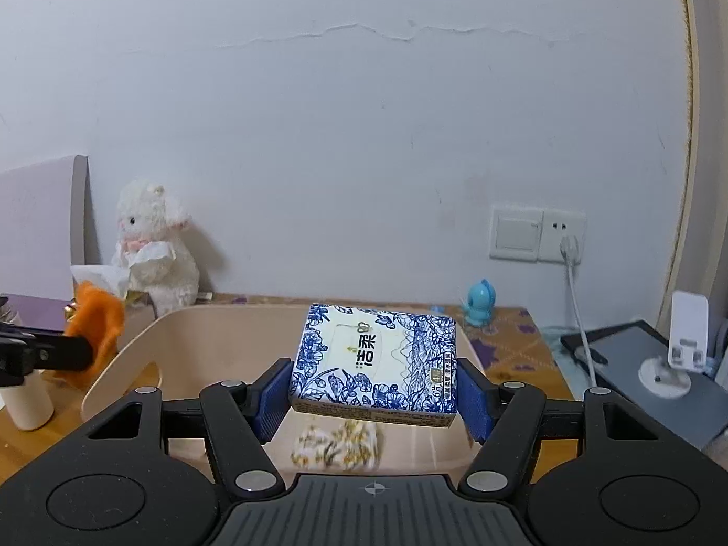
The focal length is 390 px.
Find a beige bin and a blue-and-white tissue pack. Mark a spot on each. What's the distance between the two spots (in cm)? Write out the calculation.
Beige bin: pixel (130, 354), depth ≈ 30.5 cm
Blue-and-white tissue pack: pixel (376, 360), depth ≈ 13.6 cm
Offset in the image plane ≈ 22.5 cm
Depth offset = 30.5 - 13.6 = 16.9 cm
Distance = sqrt(offset in the image plane^2 + depth offset^2) = sqrt(22.5^2 + 16.9^2) = 28.1 cm
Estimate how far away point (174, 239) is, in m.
0.610
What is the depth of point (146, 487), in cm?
5.0
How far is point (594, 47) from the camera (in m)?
0.499
